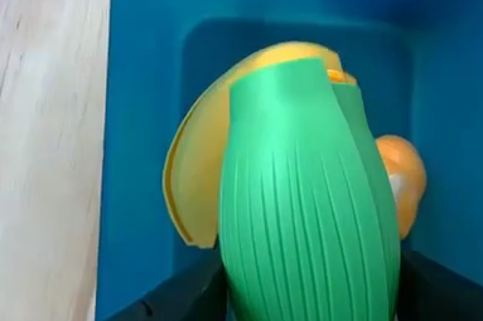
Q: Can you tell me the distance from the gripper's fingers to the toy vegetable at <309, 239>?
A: 1.2 in.
